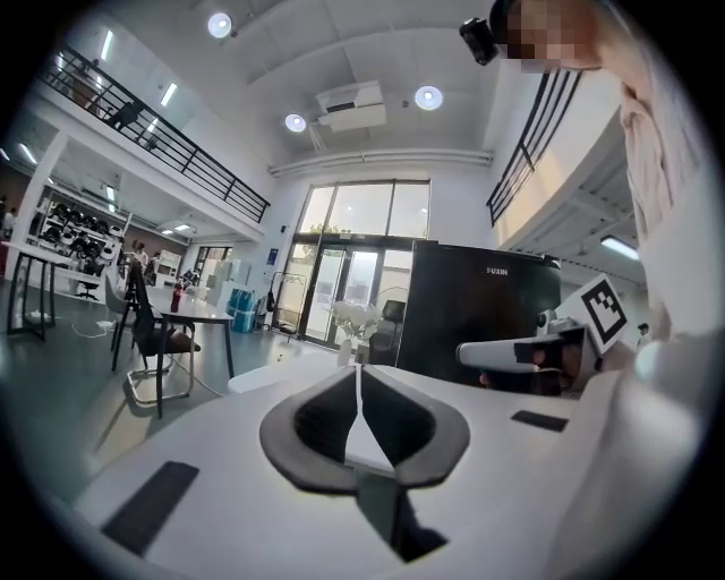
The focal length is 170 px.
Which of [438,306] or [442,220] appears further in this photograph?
[442,220]

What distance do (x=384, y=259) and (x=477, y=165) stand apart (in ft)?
11.102

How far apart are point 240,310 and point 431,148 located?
19.056ft

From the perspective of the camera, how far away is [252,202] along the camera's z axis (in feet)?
14.389

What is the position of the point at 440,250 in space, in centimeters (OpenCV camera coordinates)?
(20.5, -8.3, 41.7)

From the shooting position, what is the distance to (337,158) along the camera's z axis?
13.327 feet

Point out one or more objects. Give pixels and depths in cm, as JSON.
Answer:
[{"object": "fridge", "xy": [475, 313], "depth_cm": 35.7}]

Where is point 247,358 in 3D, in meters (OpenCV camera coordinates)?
(-1.712, 1.149, 2.178)

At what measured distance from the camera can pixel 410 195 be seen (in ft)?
13.253

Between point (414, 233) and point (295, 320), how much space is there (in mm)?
3649

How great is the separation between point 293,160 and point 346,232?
3.432m

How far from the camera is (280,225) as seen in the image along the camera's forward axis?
4655mm

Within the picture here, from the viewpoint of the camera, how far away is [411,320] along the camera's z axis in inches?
16.01

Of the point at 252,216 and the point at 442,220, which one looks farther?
the point at 252,216

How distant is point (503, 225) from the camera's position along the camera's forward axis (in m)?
2.244

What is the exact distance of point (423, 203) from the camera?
388.1 cm

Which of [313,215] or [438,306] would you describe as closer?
[438,306]

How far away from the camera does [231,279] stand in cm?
436.7
